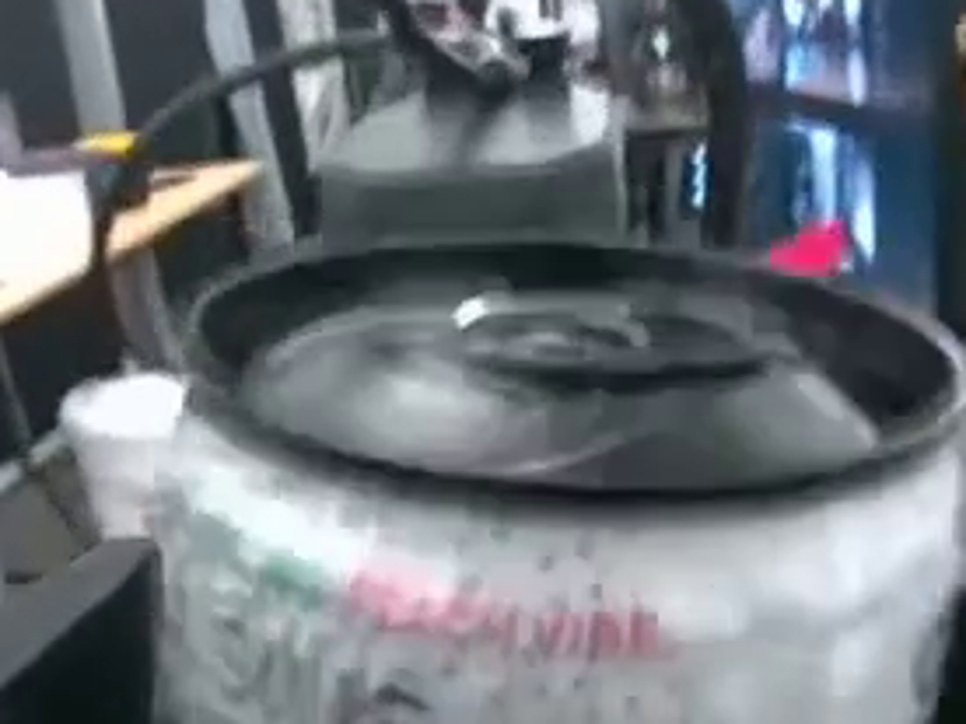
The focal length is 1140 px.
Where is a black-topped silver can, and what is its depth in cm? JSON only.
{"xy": [561, 554], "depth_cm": 6.7}
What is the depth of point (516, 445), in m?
0.073
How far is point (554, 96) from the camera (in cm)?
27.0
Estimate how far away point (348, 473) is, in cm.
7.1
